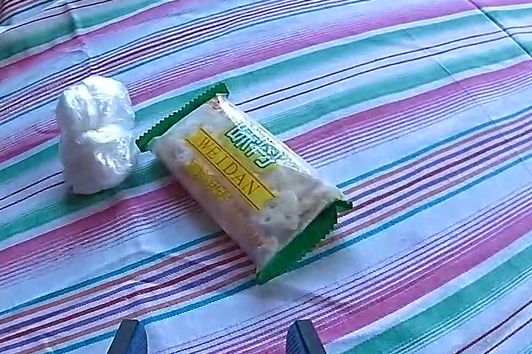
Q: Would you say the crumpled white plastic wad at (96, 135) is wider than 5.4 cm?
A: no
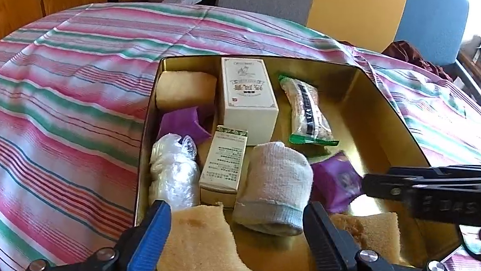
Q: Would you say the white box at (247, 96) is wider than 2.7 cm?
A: yes
